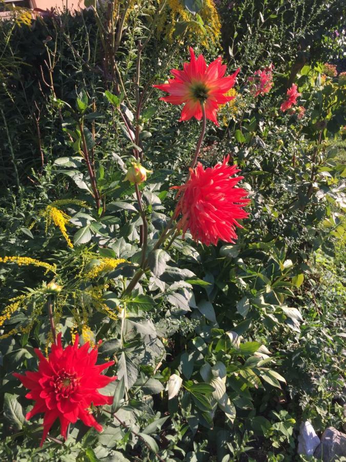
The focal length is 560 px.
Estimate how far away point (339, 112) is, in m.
1.606
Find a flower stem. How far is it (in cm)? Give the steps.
Position in the image: (144, 225)
Edges: (136, 183), (143, 266)
Size in the image = √((143 - 136)² + (266 - 183)²) = 83 px
Real size ≈ 14.1 cm
Depth = focal length × real size / size in the image = 560 × 14.1 / 83 = 95.1 cm
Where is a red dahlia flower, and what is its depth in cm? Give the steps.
Position in the image: (66, 386)
Edges: (40, 444), (88, 343)
Size in the image = √((88 - 40)² + (444 - 343)²) = 112 px
Real size ≈ 16.6 cm
Depth = focal length × real size / size in the image = 560 × 16.6 / 112 = 83.0 cm
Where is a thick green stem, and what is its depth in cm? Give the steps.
Position in the image: (200, 137)
Edges: (193, 168), (203, 103)
Size in the image = √((203 - 193)² + (168 - 103)²) = 66 px
Real size ≈ 10.3 cm
Depth = focal length × real size / size in the image = 560 × 10.3 / 66 = 87.4 cm
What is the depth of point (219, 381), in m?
1.254
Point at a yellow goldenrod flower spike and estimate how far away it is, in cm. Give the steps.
Position in the image: (58, 221)
Edges: (48, 205), (73, 247)
Size in the image = √((73 - 48)² + (247 - 205)²) = 49 px
Real size ≈ 8.9 cm
Depth = focal length × real size / size in the image = 560 × 8.9 / 49 = 101.7 cm
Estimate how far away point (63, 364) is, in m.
0.832
